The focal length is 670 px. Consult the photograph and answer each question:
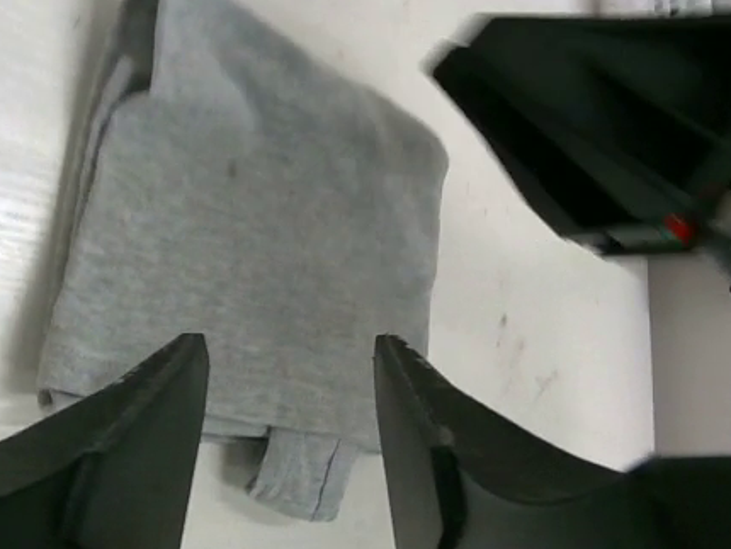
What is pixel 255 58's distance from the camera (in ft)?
0.803

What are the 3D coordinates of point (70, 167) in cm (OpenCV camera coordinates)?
(-9.7, -3.5, 21.1)

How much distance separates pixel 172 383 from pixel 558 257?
1.578 feet

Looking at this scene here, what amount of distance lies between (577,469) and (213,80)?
0.664ft

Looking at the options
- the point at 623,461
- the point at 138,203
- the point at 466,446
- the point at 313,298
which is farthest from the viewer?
the point at 623,461

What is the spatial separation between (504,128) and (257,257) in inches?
4.06

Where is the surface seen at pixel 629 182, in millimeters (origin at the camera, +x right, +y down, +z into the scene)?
(75, -26, 194)

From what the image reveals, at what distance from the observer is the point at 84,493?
0.237 ft

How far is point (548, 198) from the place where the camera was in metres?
0.232

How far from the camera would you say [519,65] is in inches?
7.55

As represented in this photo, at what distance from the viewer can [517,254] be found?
49.3 cm

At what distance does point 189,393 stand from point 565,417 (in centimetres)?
46.4

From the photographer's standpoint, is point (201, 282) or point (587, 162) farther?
point (201, 282)

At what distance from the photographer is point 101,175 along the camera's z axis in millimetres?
210

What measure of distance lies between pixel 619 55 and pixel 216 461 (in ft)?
0.643

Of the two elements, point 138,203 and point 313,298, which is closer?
point 138,203

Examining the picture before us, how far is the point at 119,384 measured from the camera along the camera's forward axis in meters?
0.107

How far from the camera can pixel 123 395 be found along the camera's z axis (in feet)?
0.335

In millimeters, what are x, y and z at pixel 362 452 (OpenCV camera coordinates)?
(-2, 88, 327)

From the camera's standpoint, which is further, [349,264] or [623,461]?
[623,461]

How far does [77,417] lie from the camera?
0.304ft

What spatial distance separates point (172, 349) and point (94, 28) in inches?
5.78

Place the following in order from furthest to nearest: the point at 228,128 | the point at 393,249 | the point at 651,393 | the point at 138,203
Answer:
1. the point at 651,393
2. the point at 393,249
3. the point at 228,128
4. the point at 138,203
